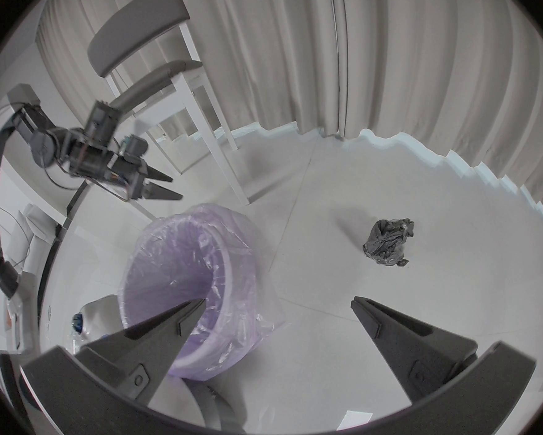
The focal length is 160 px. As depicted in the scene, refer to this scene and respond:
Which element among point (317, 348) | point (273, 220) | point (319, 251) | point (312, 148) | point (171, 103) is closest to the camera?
point (171, 103)

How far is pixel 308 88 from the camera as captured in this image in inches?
20.87

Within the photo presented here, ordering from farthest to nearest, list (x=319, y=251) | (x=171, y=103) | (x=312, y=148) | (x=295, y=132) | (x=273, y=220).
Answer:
(x=295, y=132), (x=312, y=148), (x=273, y=220), (x=319, y=251), (x=171, y=103)

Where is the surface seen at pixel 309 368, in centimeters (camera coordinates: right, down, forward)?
(8.1, 32.8, 26.0)

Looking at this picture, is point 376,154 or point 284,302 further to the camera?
point 376,154

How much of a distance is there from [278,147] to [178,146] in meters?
0.793

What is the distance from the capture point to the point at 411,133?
51.2 centimetres

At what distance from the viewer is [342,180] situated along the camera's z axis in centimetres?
51.4

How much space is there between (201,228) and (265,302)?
261 millimetres

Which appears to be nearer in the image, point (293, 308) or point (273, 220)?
point (293, 308)

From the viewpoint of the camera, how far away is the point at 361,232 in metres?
0.405

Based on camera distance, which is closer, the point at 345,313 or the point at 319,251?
the point at 345,313

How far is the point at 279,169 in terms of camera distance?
61.3cm

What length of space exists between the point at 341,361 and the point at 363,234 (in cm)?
32.0

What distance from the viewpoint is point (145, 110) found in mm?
240

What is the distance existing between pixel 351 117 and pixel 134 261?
769 mm

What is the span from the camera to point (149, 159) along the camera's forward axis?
1.055 metres

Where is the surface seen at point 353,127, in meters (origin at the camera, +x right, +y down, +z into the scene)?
(0.319, -0.358, 0.540)

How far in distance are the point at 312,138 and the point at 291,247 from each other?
0.529 m

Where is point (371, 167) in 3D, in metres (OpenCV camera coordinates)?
(0.366, -0.188, 0.517)

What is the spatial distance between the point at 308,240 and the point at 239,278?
28.1 cm

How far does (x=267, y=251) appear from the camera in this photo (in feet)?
1.461

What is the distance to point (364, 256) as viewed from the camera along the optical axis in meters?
0.369
